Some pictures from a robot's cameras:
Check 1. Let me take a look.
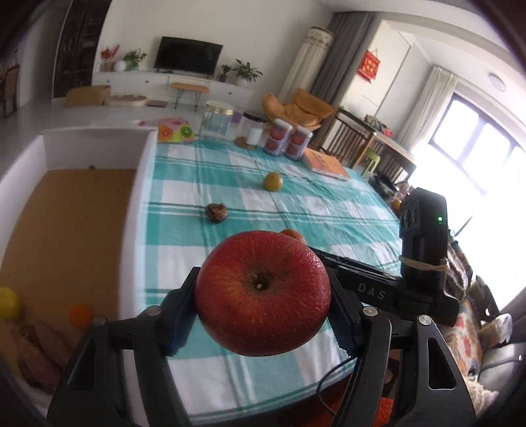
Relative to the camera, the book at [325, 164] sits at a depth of 75.4 cm.
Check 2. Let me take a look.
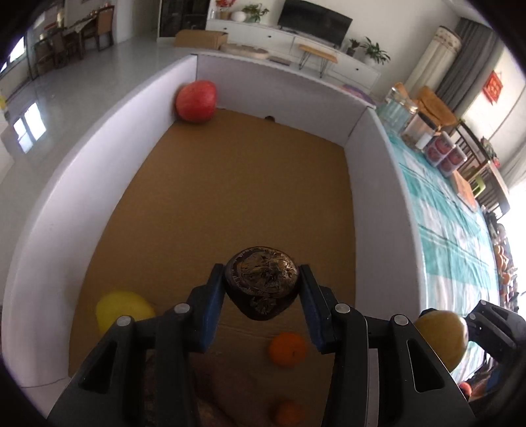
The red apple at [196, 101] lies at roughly 23.7 cm from the camera.
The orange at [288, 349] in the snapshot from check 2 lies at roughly 14.0 cm from the camera.
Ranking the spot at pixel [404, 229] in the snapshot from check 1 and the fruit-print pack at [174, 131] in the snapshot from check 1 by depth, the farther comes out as the fruit-print pack at [174, 131] in the snapshot from check 1.
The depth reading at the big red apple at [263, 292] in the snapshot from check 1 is 8.4 cm.
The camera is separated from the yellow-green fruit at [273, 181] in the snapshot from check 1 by 49.6 cm.
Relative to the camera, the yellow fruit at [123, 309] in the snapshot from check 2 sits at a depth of 11.3 cm.
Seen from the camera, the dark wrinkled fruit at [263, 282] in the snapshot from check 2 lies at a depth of 9.8 cm.
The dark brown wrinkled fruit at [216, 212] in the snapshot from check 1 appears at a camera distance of 36.0 cm.
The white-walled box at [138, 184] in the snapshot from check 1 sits 23.0 cm from the camera.
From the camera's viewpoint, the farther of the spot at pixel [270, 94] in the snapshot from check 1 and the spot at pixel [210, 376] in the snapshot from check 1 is the spot at pixel [270, 94] in the snapshot from check 1.
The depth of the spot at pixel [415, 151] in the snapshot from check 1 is 248.2 cm.
